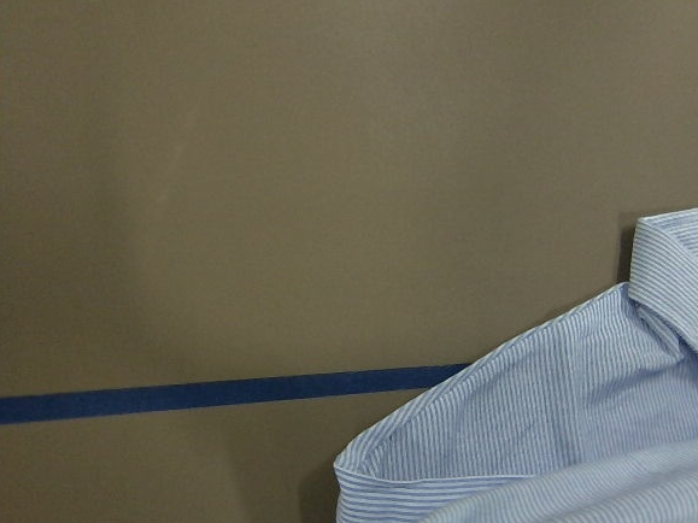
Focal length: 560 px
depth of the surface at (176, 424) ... 22.2 cm
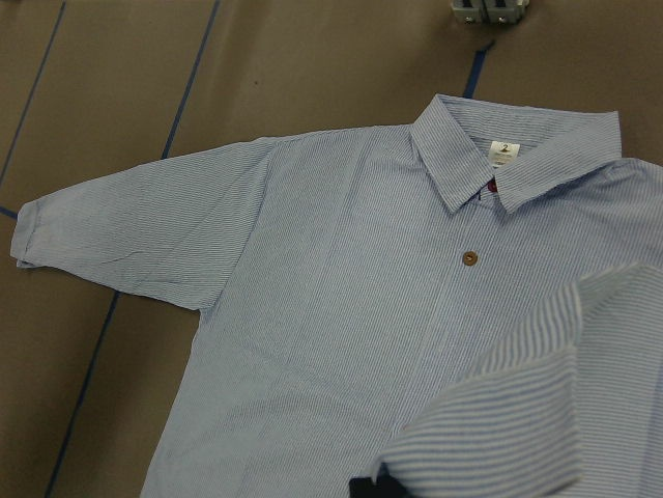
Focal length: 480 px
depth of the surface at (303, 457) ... 48.3 cm
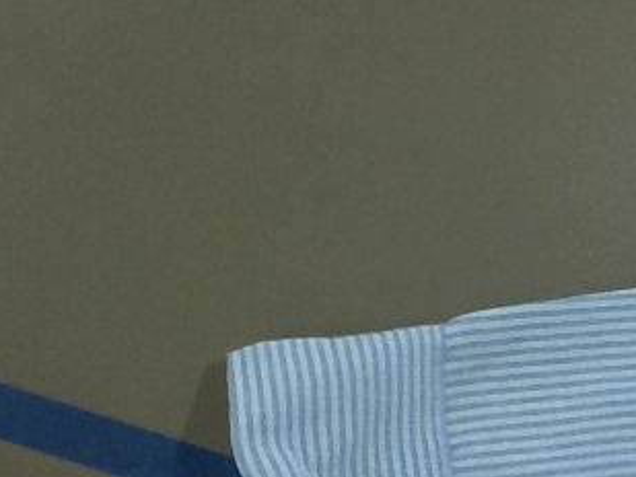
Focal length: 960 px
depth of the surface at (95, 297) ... 18.7 cm
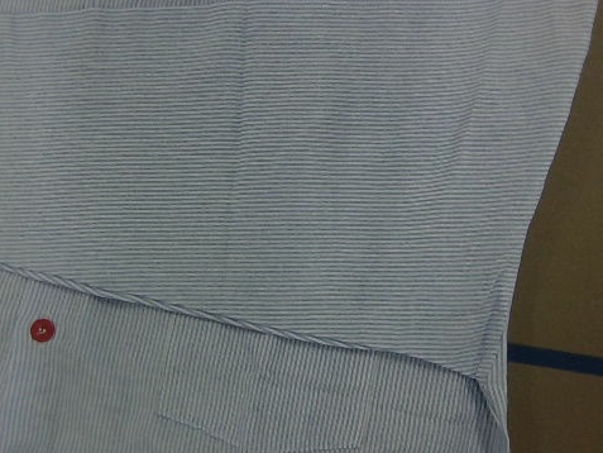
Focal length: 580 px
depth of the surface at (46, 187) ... 32.8 cm
